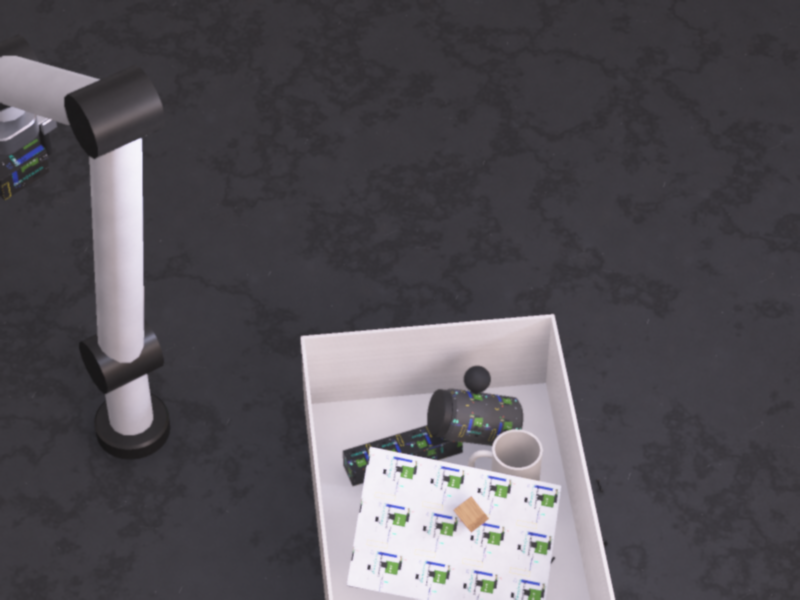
The depth of the ball is 3.2 m.
